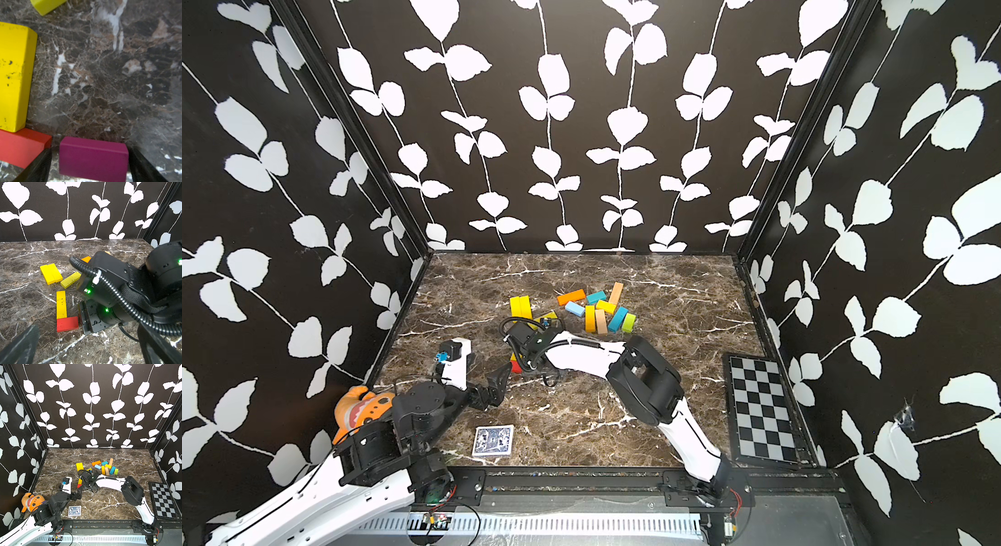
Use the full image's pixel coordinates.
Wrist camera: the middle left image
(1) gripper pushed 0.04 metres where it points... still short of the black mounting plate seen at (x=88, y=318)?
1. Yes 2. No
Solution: 1
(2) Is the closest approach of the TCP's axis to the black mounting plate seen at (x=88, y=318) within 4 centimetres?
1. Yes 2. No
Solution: 2
